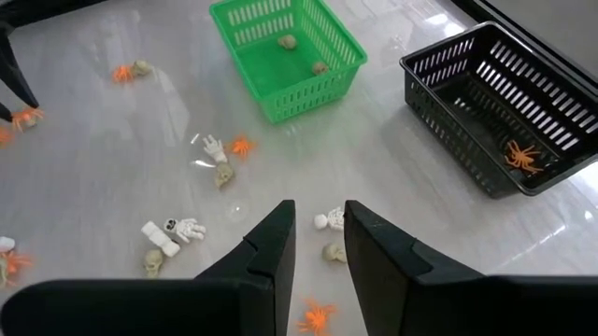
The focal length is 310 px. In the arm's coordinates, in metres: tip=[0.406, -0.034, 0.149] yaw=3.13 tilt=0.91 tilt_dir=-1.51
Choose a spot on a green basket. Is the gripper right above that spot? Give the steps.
Green basket: pixel (290, 91)
Where the gripper would land: (329, 290)
Gap right in the picture: about -0.026 m
Gap up in the picture: about 0.157 m
Picture right, in the arm's axes = (cos(yaw), sin(yaw)) = (cos(3.13), sin(3.13)) = (-1.000, 0.012)
Picture up, in the arm's axes = (-sin(yaw), cos(yaw)) = (-0.012, -1.000)
Move = gap right * picture right + gap up * picture up = -0.026 * (-1.000, 0.012) + 0.157 * (-0.012, -1.000) = (0.024, -0.157) m
Goal = tip + move = (0.406, -0.034) + (0.024, -0.157) = (0.430, -0.191) m
Distance to move = sqrt(0.024^2 + (-0.157)^2) = 0.159 m
Lined up (within 0.02 m)? 0.159 >= 0.02, so no
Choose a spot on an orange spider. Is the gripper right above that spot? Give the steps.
Orange spider: pixel (521, 161)
Where the gripper would land: (329, 290)
Gap right in the picture: about 0.181 m
Gap up in the picture: about 0.106 m
Picture right, in the arm's axes = (cos(yaw), sin(yaw)) = (cos(3.13), sin(3.13)) = (-1.000, 0.012)
Picture up, in the arm's axes = (-sin(yaw), cos(yaw)) = (-0.012, -1.000)
Move = gap right * picture right + gap up * picture up = 0.181 * (-1.000, 0.012) + 0.106 * (-0.012, -1.000) = (-0.182, -0.104) m
Goal = tip + move = (0.406, -0.034) + (-0.182, -0.104) = (0.224, -0.138) m
Distance to move = sqrt((-0.182)^2 + (-0.104)^2) = 0.210 m
Lined up (within 0.02 m)? 0.210 >= 0.02, so no
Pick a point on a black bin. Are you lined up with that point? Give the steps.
Black bin: pixel (491, 97)
Where the gripper would land: (329, 290)
Gap right in the picture: about 0.177 m
Gap up in the picture: about 0.183 m
Picture right, in the arm's axes = (cos(yaw), sin(yaw)) = (cos(3.13), sin(3.13)) = (-1.000, 0.012)
Picture up, in the arm's axes = (-sin(yaw), cos(yaw)) = (-0.012, -1.000)
Move = gap right * picture right + gap up * picture up = 0.177 * (-1.000, 0.012) + 0.183 * (-0.012, -1.000) = (-0.179, -0.181) m
Goal = tip + move = (0.406, -0.034) + (-0.179, -0.181) = (0.227, -0.215) m
Distance to move = sqrt((-0.179)^2 + (-0.181)^2) = 0.255 m
Lined up (within 0.02 m)? 0.255 >= 0.02, so no
